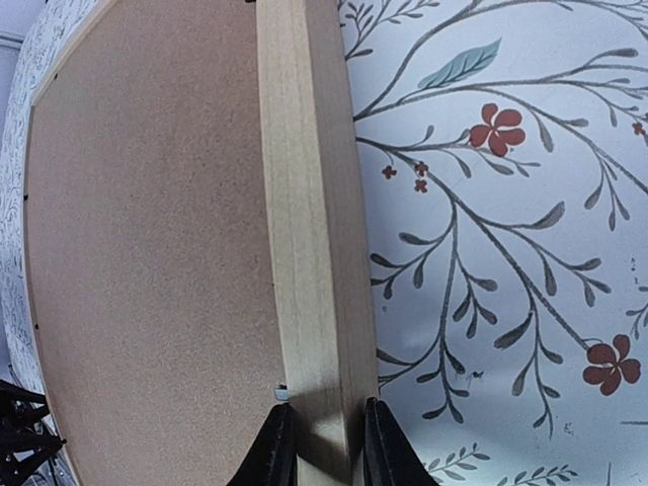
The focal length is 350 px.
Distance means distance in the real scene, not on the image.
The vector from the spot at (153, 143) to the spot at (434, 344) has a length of 13.6 cm.
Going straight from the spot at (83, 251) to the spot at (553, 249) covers 22.4 cm.
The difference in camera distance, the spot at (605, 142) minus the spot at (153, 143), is -6.5 cm.
